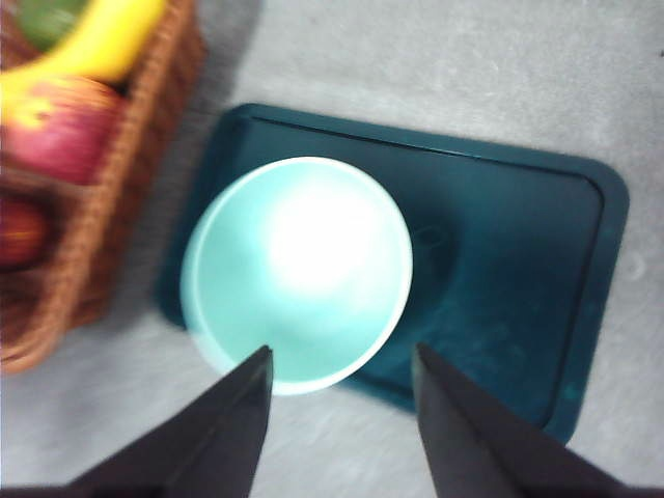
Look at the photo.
With respect to the fingertips, the teal bowl at pixel (298,264) shows up on the left side of the frame.
To place the teal bowl at pixel (298,264) at the dark tray at pixel (515,227), the robot would have to move it horizontally to the right in the image.
